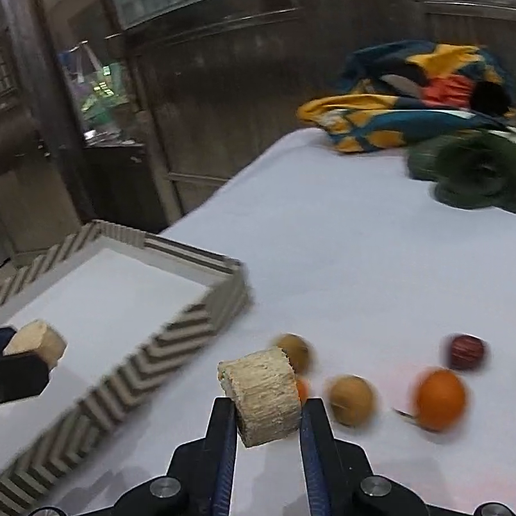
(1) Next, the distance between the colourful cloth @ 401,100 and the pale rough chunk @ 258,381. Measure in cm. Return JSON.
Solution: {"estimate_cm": 49.3}
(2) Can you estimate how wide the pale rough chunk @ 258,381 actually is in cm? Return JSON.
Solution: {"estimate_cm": 1.9}
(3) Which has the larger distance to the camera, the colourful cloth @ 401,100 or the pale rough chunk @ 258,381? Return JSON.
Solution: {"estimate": "colourful cloth"}
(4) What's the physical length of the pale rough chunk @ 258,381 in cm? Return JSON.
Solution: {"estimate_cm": 2.7}
